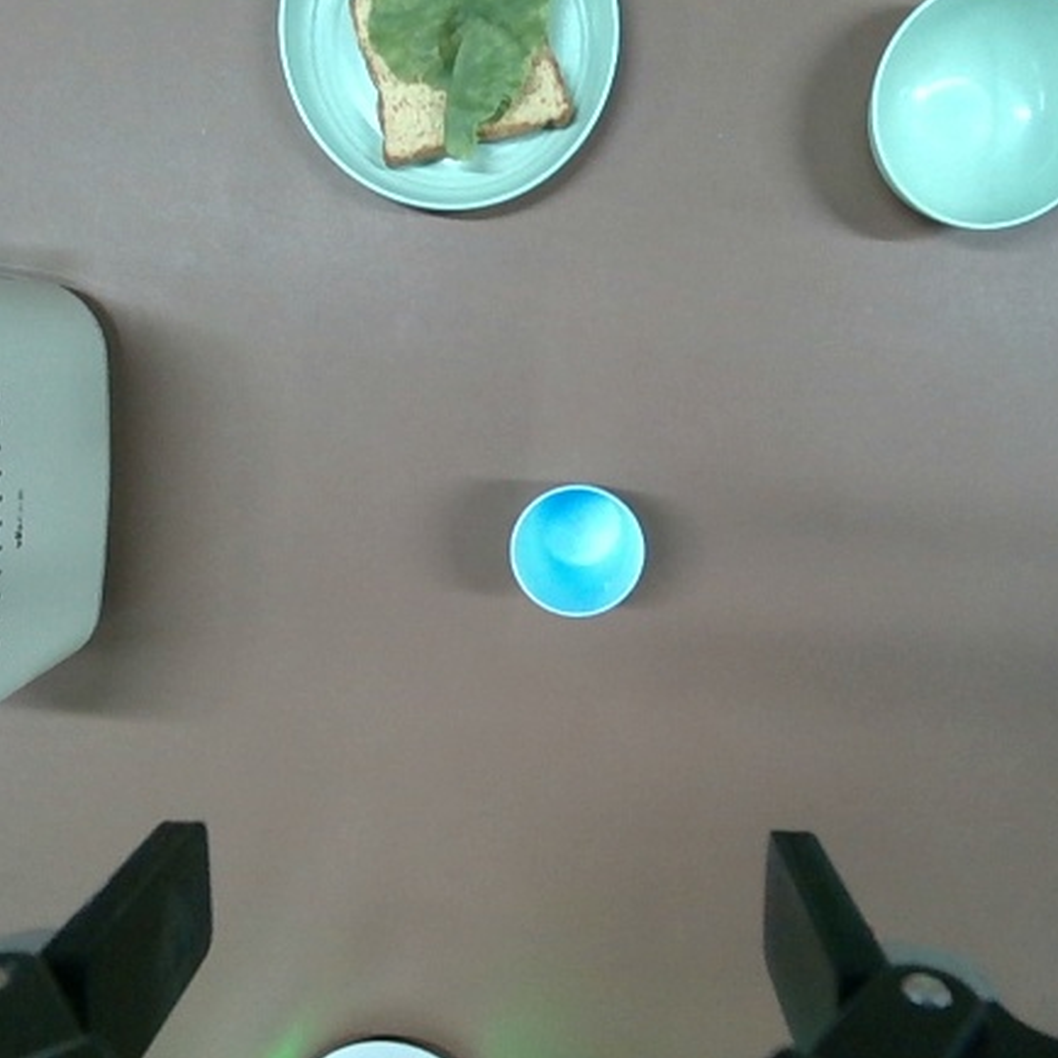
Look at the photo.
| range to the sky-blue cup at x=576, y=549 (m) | 0.62 |
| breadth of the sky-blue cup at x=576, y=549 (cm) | 8 |
